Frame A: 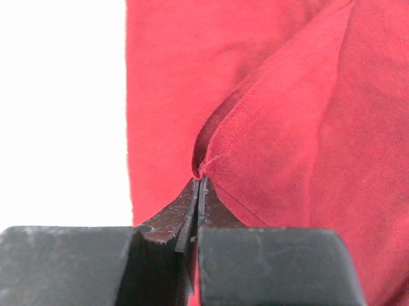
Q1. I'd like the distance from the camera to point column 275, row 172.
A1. 0.198m

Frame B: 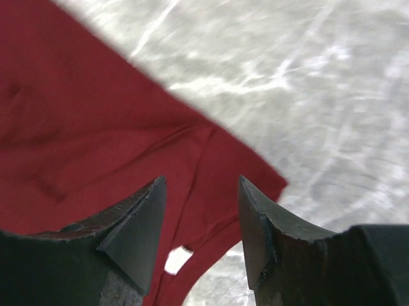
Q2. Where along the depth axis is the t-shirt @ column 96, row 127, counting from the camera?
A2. 0.231m

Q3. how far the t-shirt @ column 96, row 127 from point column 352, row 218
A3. 0.294m

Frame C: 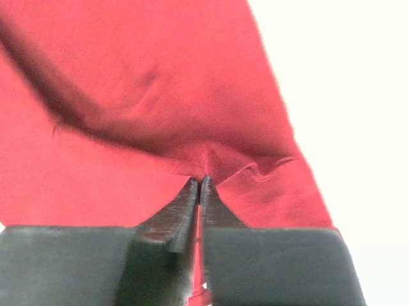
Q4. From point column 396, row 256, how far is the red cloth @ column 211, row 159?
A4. 0.310m

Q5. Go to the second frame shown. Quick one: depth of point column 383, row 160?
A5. 0.278m

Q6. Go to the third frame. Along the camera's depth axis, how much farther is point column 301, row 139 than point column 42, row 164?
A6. 0.031m

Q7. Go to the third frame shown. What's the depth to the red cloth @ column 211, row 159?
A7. 0.210m

